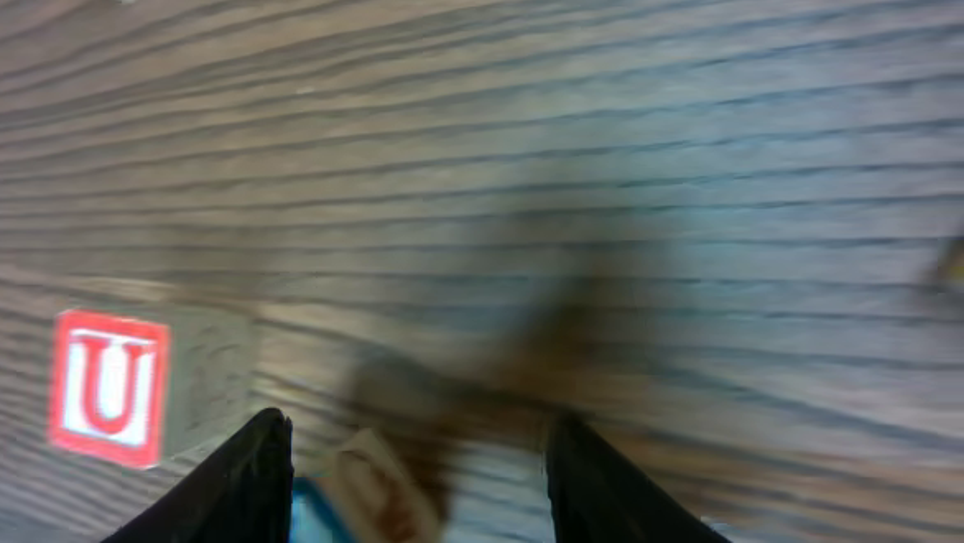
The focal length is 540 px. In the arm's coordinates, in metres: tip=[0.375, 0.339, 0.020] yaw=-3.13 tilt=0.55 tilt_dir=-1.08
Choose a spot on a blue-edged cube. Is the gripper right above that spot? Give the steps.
Blue-edged cube: pixel (364, 494)
Spot straight below the gripper: (465, 404)
Gap right in the image ~ -0.016 m
Gap up in the image ~ -0.014 m
Image right, in the arm's axes = (cos(yaw), sin(yaw)) = (cos(-3.13), sin(-3.13)) = (-1.000, -0.012)
Image up, in the arm's axes = (-sin(yaw), cos(yaw)) = (0.012, -1.000)
Move = gap right * image right + gap up * image up = -0.016 * (-1.000, -0.012) + (-0.014) * (0.012, -1.000) = (0.016, 0.014) m
Goal = tip + move = (0.375, 0.339) + (0.016, 0.014) = (0.391, 0.353) m
Length of the move = sqrt(0.016**2 + 0.014**2) = 0.021 m
Lined up (within 0.02 m)? 0.021 >= 0.02, so no
